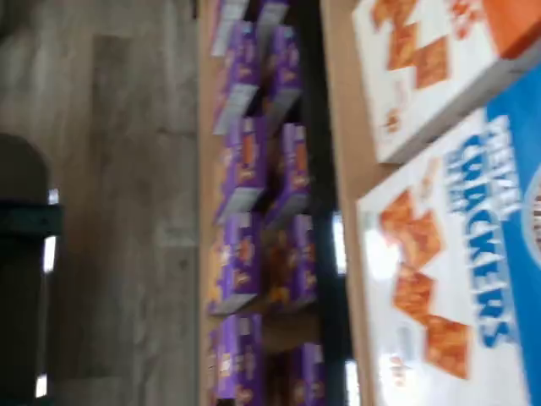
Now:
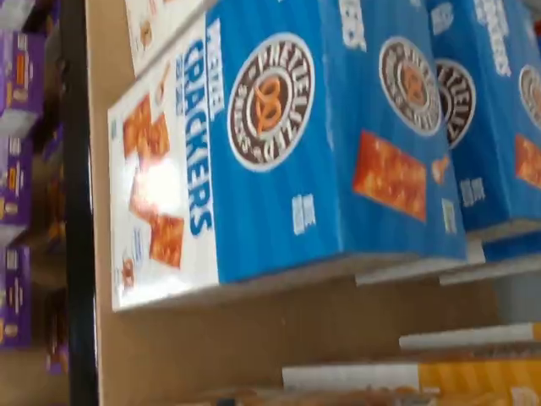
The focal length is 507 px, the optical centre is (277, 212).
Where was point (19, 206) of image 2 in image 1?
[251, 276]
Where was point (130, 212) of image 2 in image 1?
[394, 308]
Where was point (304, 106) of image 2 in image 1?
out of view
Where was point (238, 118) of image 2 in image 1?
[538, 224]
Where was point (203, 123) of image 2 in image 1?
[488, 224]
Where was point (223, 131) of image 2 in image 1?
[521, 235]
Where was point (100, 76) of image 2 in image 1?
[348, 168]
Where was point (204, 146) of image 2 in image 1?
[492, 250]
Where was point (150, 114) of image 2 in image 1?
[413, 209]
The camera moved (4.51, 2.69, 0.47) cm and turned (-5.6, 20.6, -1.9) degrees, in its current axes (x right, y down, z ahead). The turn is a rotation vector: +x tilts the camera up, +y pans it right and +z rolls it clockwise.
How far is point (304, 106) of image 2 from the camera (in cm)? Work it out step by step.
Same point in image 1: out of view, so can't triangulate
Estimated depth ≈ 19.5 cm
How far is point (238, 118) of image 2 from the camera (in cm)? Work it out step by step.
Same point in image 1: (538, 224)
Lens distortion: small
Without the rotation = (538, 224) rotated by (5.6, -20.6, 1.9) degrees = (336, 180)
Shift in x = 336 - 238 = 98 px
Pixels from centre = 336 - 277 = 59 px
Depth = (focal length · move right - pixels from centre · move ahead) / shift = (507 · 4.51 - 59 · 0.47) / 98 = (2286.57 - 27.73) / 98 = 2258.84 / 98 = 23.0 cm
